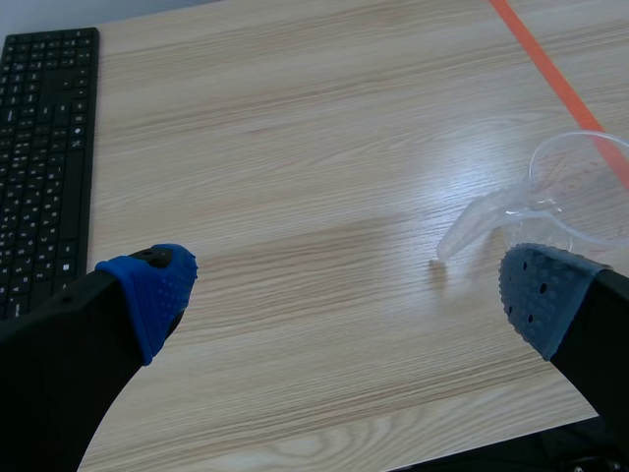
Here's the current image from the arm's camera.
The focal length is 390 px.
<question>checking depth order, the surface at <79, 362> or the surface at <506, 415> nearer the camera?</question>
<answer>the surface at <79, 362></answer>
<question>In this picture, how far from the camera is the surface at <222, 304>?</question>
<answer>~13.2 inches</answer>
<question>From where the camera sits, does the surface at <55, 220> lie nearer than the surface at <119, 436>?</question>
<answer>no</answer>
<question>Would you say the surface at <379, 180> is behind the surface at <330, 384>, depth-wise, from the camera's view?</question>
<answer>yes</answer>
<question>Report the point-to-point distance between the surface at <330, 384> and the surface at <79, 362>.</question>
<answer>~9.9 inches</answer>
